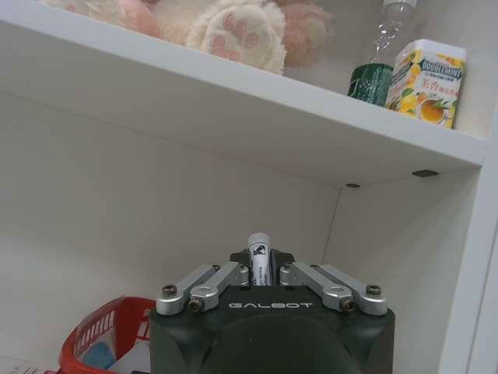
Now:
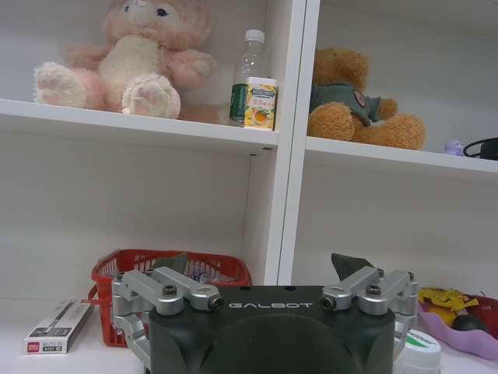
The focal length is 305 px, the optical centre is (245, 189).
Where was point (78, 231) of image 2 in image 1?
[68, 256]
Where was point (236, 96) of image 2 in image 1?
[364, 83]
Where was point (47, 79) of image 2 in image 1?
out of view
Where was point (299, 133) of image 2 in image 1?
out of view
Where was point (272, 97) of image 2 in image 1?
[458, 79]
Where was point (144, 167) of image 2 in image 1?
[184, 178]
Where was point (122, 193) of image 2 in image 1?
[145, 210]
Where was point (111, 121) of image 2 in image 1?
[163, 57]
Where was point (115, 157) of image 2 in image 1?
[146, 156]
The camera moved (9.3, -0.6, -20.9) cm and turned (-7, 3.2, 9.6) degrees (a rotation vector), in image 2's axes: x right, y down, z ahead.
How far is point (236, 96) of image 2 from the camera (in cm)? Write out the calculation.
In image 1: (364, 83)
Lens distortion: small
Without the rotation = (364, 83) rotated by (7, -3.2, -9.6) degrees = (328, 24)
Parallax in x = 328 − 236 = 92 px
Pixels from centre = 328 − 245 = 83 px
Depth = (focal length × move right − pixels from centre × move ahead) / parallax = (305 × 9.3 − 83 × (-20.9)) / 92 = (2836.5 − (-1734.7)) / 92 = 4571.2 / 92 = 49.7 cm
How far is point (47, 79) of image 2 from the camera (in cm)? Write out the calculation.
In image 1: out of view, so can't triangulate
Estimated depth ≈ 39.5 cm
